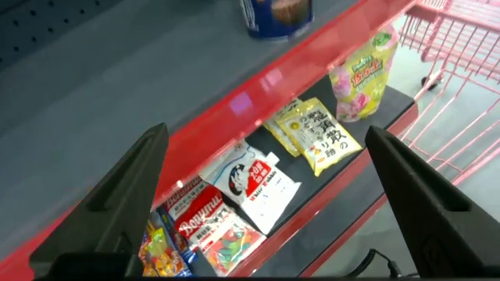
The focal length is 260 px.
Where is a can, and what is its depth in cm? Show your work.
Position in the image: (276, 18)
Endpoints: (245, 19), (312, 19)
Size in pixels = 312 - 245 = 67 px
Physical size ~ 6.0 cm
Depth = focal length * physical size / size in pixels = 260 * 6.0 / 67 = 23.3 cm
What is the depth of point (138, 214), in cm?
9.2
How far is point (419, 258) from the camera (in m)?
0.090
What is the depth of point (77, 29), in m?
0.369
